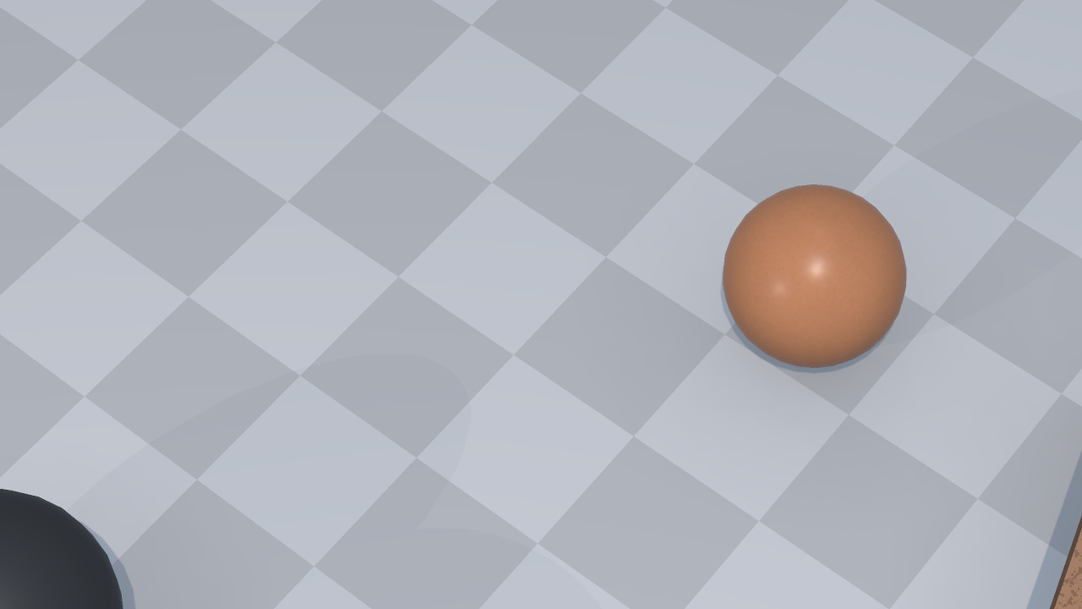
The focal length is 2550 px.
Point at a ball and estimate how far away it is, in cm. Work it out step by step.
Location: (814, 276)
Edge pixels: (749, 211), (878, 340)
Span in pixels = sqrt((878 - 749)**2 + (340 - 211)**2) = 182 px
Physical span ~ 4.2 cm
Distance = focal length * physical span / span in pixels = 2550 * 4.2 / 182 = 58.8 cm
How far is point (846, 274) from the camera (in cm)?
57.7
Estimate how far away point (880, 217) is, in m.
0.589
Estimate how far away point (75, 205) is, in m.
0.635
